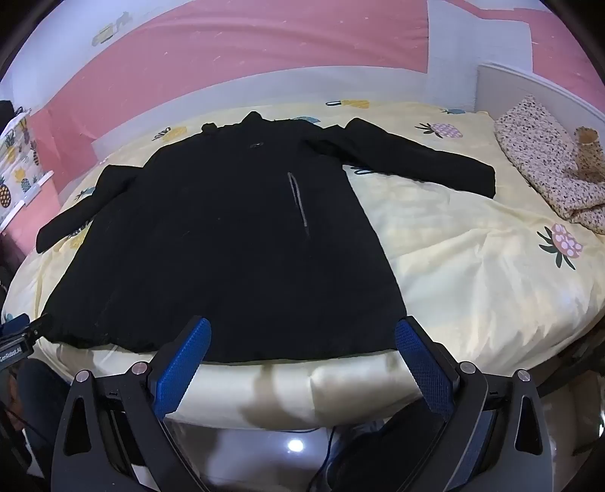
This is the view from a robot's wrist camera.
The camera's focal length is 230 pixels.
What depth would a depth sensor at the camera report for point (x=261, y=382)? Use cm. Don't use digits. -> sixteen centimetres
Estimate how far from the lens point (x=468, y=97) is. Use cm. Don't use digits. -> sixty-nine centimetres
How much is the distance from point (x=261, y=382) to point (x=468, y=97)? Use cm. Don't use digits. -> one hundred twenty-eight centimetres
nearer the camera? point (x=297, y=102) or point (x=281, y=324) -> point (x=281, y=324)
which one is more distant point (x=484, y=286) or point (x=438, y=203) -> point (x=438, y=203)
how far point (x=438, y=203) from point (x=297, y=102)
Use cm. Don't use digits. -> seventy-three centimetres
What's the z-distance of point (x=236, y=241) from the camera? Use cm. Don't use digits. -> twenty-four centimetres
